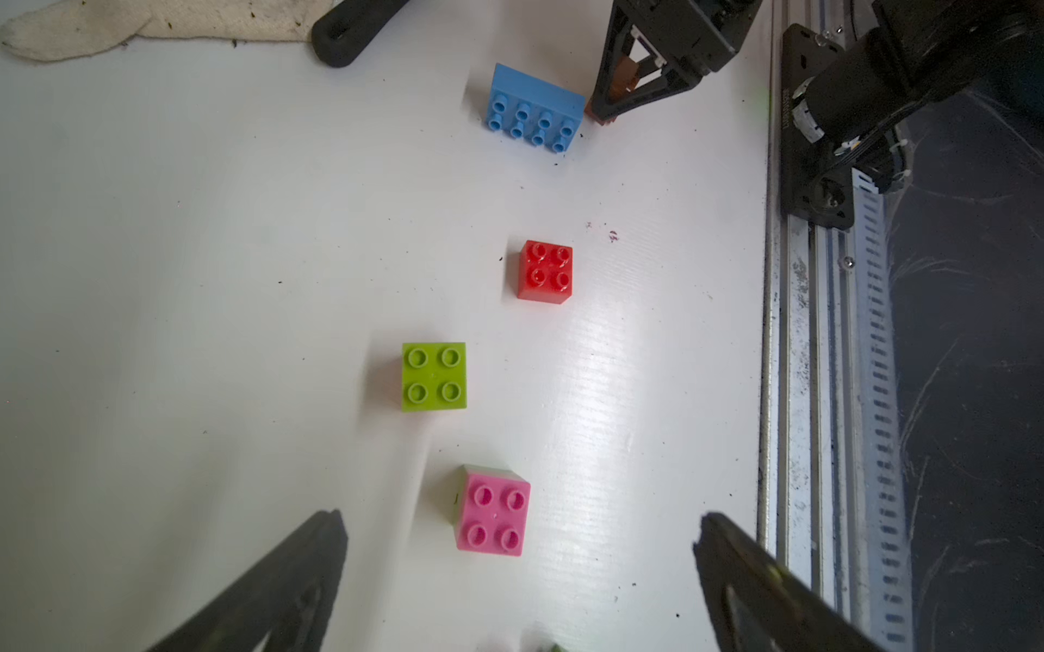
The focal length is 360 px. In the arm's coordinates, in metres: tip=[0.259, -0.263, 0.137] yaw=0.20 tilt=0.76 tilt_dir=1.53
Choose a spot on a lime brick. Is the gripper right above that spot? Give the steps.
Lime brick: at (434, 377)
Spot straight below the gripper: (480, 485)
Offset right in the picture ≈ -0.024 m
Offset up in the picture ≈ 0.047 m
Picture right, in the arm's axes = (cos(yaw), sin(yaw)) = (cos(0.20), sin(0.20)) = (0.980, 0.199)
Picture up, in the arm's axes = (-sin(yaw), cos(yaw)) = (-0.199, 0.980)
Move = offset right × picture right + offset up × picture up = -0.024 × (0.980, 0.199) + 0.047 × (-0.199, 0.980) = (-0.033, 0.041) m
Target = tip + move = (0.259, -0.263) + (-0.033, 0.041) = (0.226, -0.222) m
Length of the move = √((-0.033)² + 0.041²) = 0.053 m
Lined up (within 0.02 m)? 0.053 ≥ 0.02, so no
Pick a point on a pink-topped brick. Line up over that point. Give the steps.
Pink-topped brick: at (495, 511)
Spot straight below the gripper: (480, 485)
Offset right in the picture ≈ 0.008 m
Offset up in the picture ≈ -0.012 m
Picture right, in the arm's axes = (cos(yaw), sin(yaw)) = (cos(0.20), sin(0.20)) = (0.980, 0.199)
Picture up, in the arm's axes = (-sin(yaw), cos(yaw)) = (-0.199, 0.980)
Move = offset right × picture right + offset up × picture up = 0.008 × (0.980, 0.199) + (-0.012) × (-0.199, 0.980) = (0.010, -0.010) m
Target = tip + move = (0.259, -0.263) + (0.010, -0.010) = (0.269, -0.273) m
Length of the move = √(0.010² + (-0.010)²) = 0.014 m
Lined up before moving (within 0.02 m)? 0.014 < 0.02, so yes
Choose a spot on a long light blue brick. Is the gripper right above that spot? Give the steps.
Long light blue brick: at (533, 110)
Spot straight below the gripper: (480, 485)
Offset right in the picture ≈ 0.032 m
Offset up in the picture ≈ 0.217 m
Picture right, in the arm's axes = (cos(yaw), sin(yaw)) = (cos(0.20), sin(0.20)) = (0.980, 0.199)
Picture up, in the arm's axes = (-sin(yaw), cos(yaw)) = (-0.199, 0.980)
Move = offset right × picture right + offset up × picture up = 0.032 × (0.980, 0.199) + 0.217 × (-0.199, 0.980) = (-0.012, 0.219) m
Target = tip + move = (0.259, -0.263) + (-0.012, 0.219) = (0.247, -0.044) m
Length of the move = √((-0.012)² + 0.219²) = 0.219 m
Lined up (within 0.02 m)? 0.219 ≥ 0.02, so no
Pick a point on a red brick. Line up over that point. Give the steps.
Red brick: at (546, 271)
Spot straight below the gripper: (480, 485)
Offset right in the picture ≈ 0.040 m
Offset up in the picture ≈ 0.112 m
Picture right, in the arm's axes = (cos(yaw), sin(yaw)) = (cos(0.20), sin(0.20)) = (0.980, 0.199)
Picture up, in the arm's axes = (-sin(yaw), cos(yaw)) = (-0.199, 0.980)
Move = offset right × picture right + offset up × picture up = 0.040 × (0.980, 0.199) + 0.112 × (-0.199, 0.980) = (0.017, 0.118) m
Target = tip + move = (0.259, -0.263) + (0.017, 0.118) = (0.276, -0.145) m
Length of the move = √(0.017² + 0.118²) = 0.119 m
Lined up before moving (within 0.02 m)? 0.119 ≥ 0.02, so no
